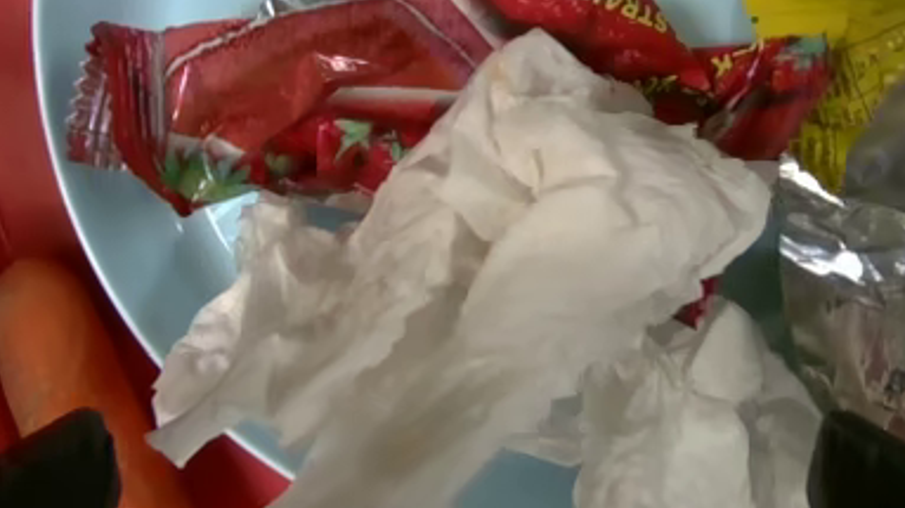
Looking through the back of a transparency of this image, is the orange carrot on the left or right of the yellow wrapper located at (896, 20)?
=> right
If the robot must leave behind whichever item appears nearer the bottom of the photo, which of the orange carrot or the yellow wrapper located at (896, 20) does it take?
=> the yellow wrapper
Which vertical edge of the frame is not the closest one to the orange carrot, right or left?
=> right
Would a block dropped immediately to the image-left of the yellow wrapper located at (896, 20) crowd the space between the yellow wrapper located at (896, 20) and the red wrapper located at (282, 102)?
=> yes
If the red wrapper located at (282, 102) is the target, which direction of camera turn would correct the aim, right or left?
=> left
